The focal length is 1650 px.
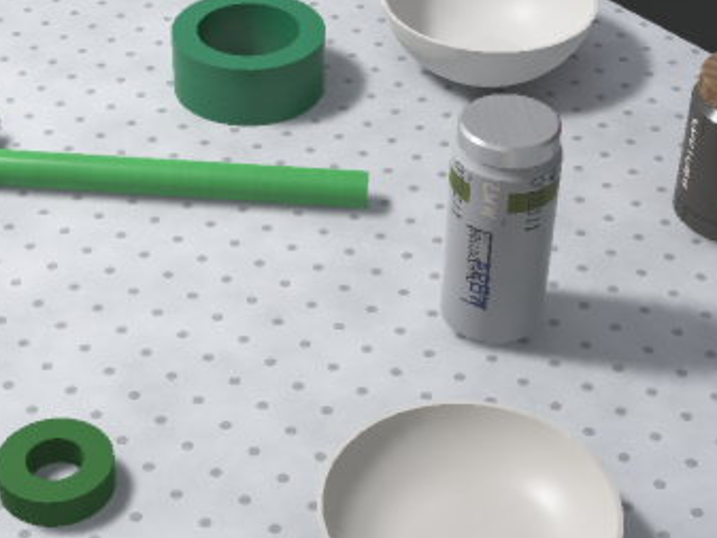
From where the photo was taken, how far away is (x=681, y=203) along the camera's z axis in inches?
43.33

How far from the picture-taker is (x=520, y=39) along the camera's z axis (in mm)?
1287

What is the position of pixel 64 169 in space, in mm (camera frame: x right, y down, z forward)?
(-198, -67, 1107)

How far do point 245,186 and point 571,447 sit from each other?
0.32 metres

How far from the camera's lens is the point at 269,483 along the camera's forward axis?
0.92 m

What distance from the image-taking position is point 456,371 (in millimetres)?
992

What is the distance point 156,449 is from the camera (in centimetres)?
93.3

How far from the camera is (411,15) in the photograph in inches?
50.31

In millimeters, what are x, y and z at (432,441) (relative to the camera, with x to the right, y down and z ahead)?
(41, 95, 920)

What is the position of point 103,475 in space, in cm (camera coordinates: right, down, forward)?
(-13.8, 11.1, 89.0)

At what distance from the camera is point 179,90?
3.959ft

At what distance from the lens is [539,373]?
99.3cm

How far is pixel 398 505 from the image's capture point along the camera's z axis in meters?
0.90
